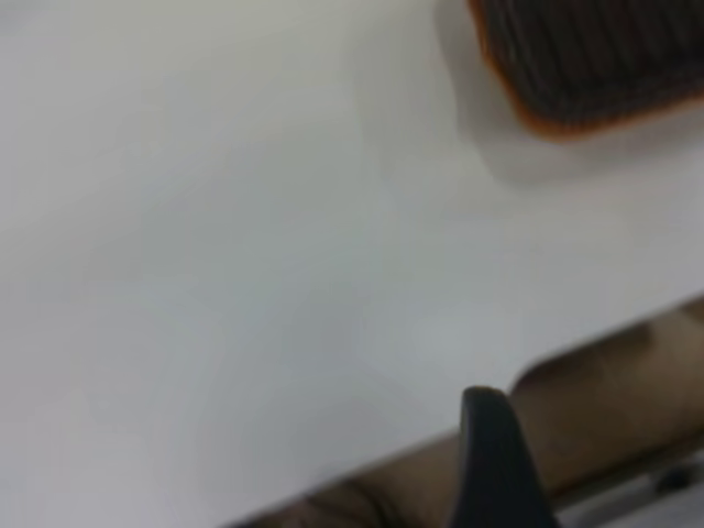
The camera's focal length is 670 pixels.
From this vantage point, how far off is the point at (415, 134)? Answer in a sentence.
=> It's about 576 mm away.
Estimate the camera's range to the point at (647, 373). Answer in a sentence.
=> I'd say 1372 mm.
What's the z-distance of the point at (640, 194) from the camera? Tell me briefly.
=> Estimated at 550 mm.
distance from the point at (415, 134) to the point at (647, 373)? Tell me briefly.
=> Looks like 1011 mm.
Distance of the point at (582, 242) relative to the point at (51, 111)? Tell me briefly.
=> Best guess: 474 mm.
The point at (51, 111) is less than 400 mm from camera, true? (Y/N)
=> N
Where along the depth axis is the point at (582, 242), counting from the camera? Answer in a sentence.
=> I'd estimate 544 mm.
